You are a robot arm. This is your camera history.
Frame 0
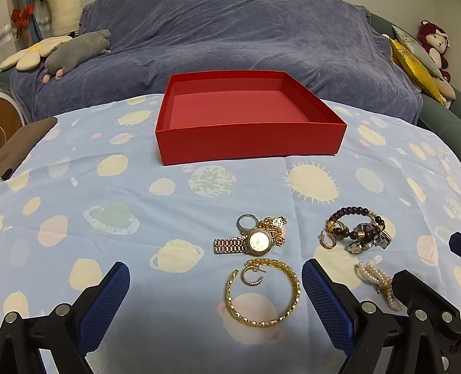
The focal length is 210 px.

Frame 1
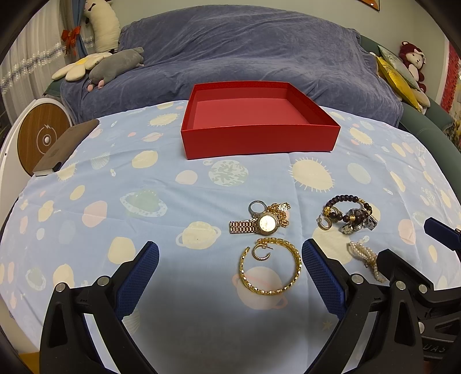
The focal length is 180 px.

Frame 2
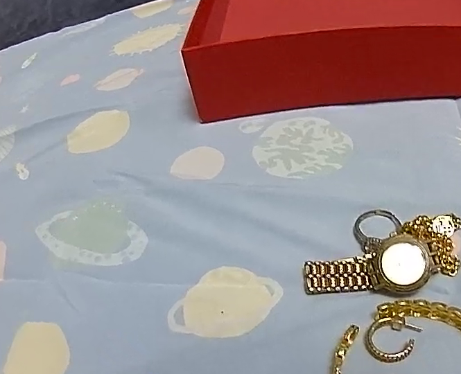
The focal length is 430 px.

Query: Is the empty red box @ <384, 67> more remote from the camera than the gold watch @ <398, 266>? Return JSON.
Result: {"estimate": true}
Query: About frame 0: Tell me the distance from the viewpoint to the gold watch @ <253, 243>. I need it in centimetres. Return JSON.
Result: {"estimate_cm": 17.2}
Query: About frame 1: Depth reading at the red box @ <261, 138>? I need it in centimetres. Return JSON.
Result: {"estimate_cm": 23.7}
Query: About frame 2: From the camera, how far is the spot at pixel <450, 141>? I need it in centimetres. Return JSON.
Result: {"estimate_cm": 20.5}
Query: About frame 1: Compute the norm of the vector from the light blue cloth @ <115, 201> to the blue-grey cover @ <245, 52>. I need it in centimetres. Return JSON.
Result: {"estimate_cm": 114.8}
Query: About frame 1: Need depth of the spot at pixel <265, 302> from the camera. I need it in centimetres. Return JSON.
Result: {"estimate_cm": 13.1}
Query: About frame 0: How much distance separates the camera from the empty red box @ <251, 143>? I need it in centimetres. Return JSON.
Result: {"estimate_cm": 25.0}
